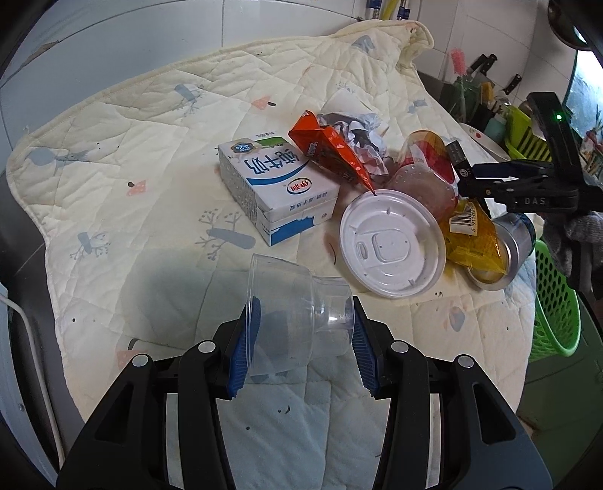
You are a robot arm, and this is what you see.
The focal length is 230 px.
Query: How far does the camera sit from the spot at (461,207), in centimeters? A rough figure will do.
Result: Estimated at 17 centimeters.
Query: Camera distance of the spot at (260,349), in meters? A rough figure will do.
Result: I'd say 0.09 meters.
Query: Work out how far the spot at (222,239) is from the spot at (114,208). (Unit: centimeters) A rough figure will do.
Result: ~14 centimeters
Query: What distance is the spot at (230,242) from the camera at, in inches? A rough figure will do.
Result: The spot at (230,242) sits about 7 inches away.
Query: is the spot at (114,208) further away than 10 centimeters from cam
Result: Yes.
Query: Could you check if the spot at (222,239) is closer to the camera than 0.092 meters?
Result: No.
